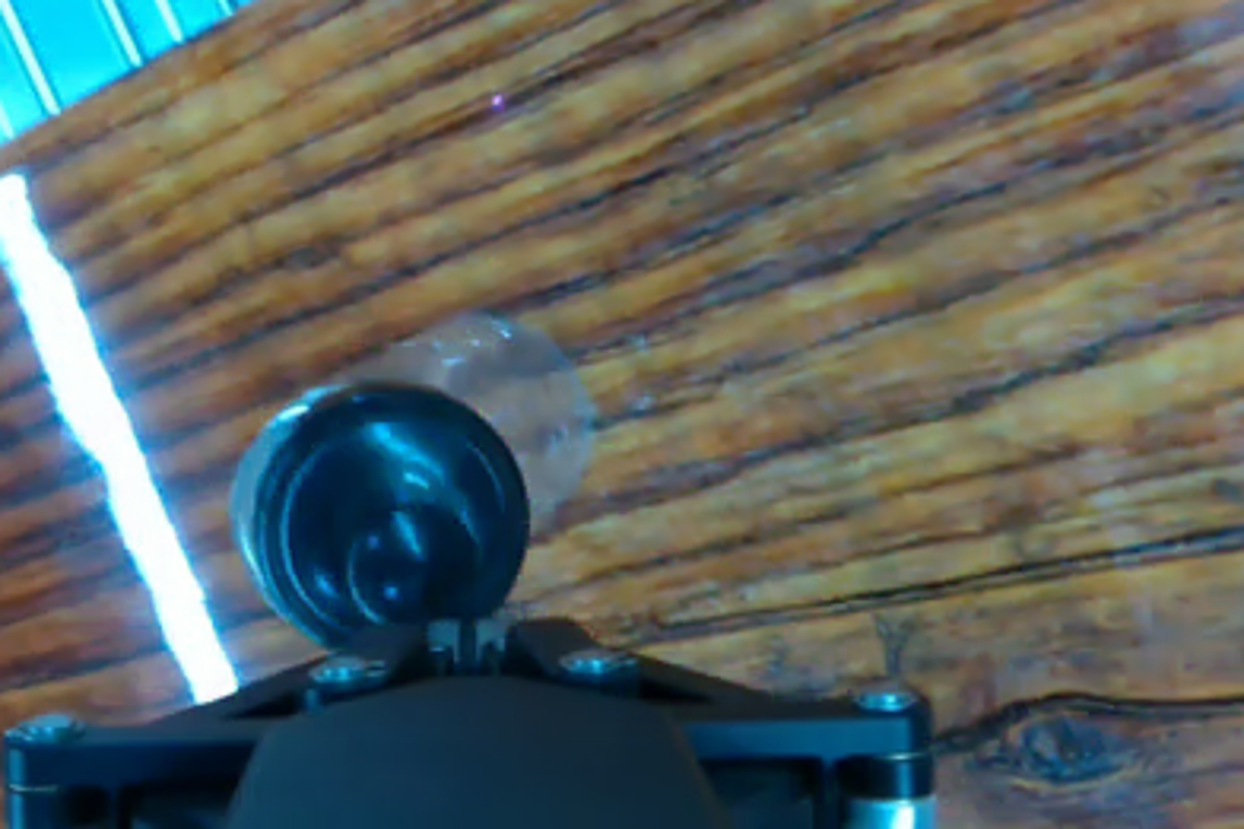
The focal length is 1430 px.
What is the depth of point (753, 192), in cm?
39.2
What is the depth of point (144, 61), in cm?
46.7
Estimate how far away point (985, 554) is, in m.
0.385
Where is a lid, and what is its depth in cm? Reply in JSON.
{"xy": [382, 519], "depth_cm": 30.2}
